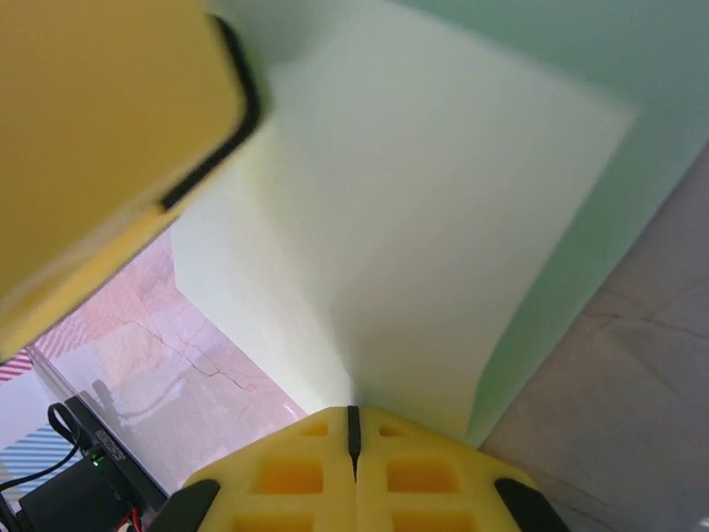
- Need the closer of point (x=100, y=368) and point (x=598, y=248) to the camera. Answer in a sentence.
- That would be point (x=598, y=248).
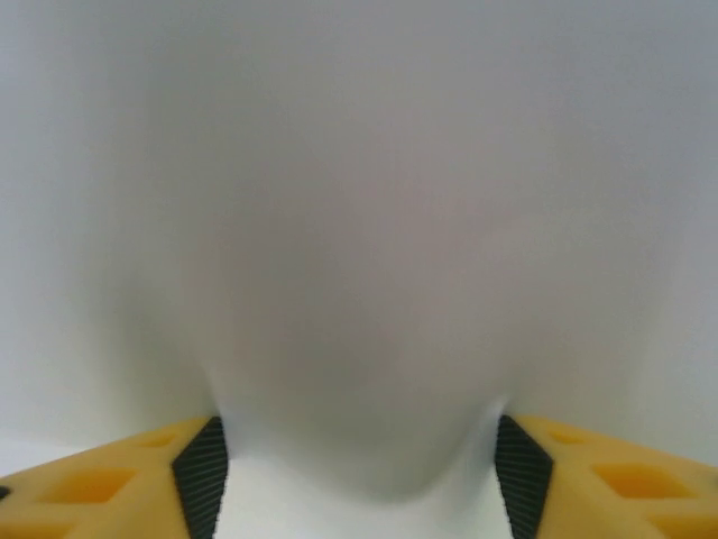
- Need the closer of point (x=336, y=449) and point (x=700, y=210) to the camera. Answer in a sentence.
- That would be point (x=700, y=210).
